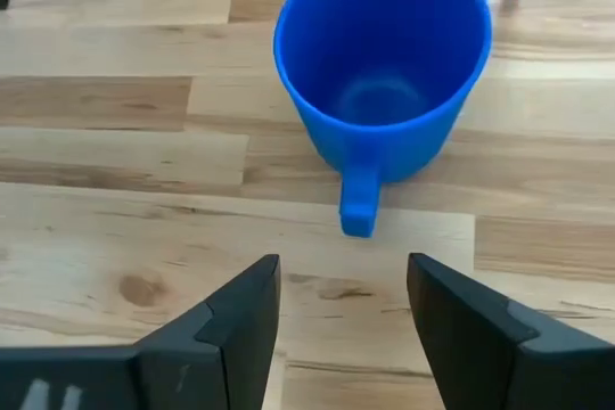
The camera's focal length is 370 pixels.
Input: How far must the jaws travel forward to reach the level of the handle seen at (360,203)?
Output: 1.8 in
